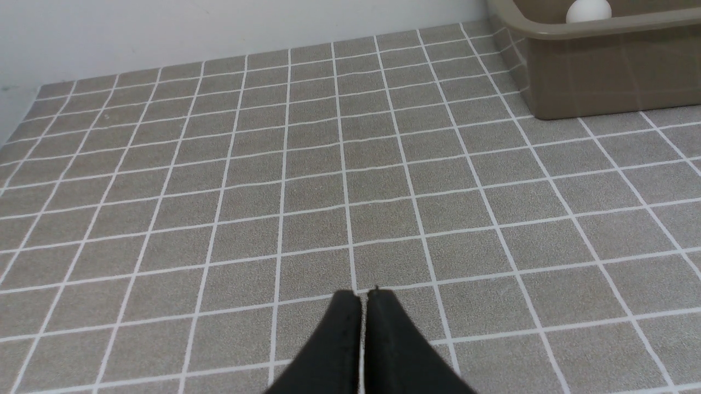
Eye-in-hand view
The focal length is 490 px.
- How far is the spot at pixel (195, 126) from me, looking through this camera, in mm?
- approx. 442 mm
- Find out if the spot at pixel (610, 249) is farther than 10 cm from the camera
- yes
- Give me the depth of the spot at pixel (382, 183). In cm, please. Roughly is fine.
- approx. 36 cm
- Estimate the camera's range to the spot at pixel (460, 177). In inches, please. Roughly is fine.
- approx. 14 in
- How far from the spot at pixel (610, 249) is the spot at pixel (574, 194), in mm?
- approx. 52 mm
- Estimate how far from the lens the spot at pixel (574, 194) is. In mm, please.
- approx. 339 mm
